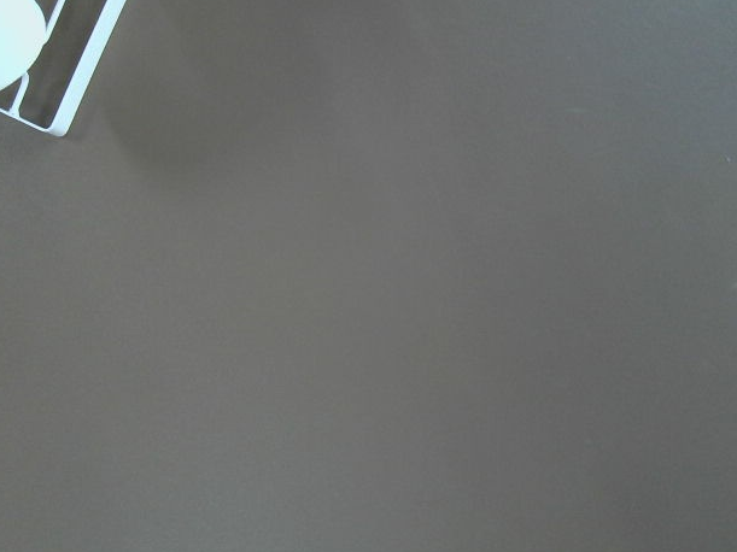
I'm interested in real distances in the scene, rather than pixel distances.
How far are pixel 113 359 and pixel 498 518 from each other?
9.47 inches

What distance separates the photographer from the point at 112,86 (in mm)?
324

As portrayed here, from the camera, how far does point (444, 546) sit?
1.054ft

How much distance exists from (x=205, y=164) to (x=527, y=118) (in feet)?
0.61

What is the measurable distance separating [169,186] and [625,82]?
265 millimetres

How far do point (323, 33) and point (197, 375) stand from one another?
0.21 metres

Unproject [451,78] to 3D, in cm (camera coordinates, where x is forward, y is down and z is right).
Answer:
(31.8, -11.2, 4.7)

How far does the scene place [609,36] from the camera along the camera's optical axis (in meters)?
0.32

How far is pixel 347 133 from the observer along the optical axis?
0.32 metres

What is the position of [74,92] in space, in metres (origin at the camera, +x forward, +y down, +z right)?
(0.320, -0.105, -0.167)

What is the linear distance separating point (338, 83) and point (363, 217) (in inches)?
3.04

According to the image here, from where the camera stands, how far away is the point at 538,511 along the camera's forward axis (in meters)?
0.32

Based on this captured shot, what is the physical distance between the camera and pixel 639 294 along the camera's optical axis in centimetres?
31.7

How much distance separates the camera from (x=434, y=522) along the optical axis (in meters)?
0.32

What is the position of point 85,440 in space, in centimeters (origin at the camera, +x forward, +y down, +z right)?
(32.7, 9.6, -16.6)

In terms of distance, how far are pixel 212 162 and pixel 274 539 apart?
0.22 metres

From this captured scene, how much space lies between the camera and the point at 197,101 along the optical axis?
323 millimetres

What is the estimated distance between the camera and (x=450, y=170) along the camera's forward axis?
319mm
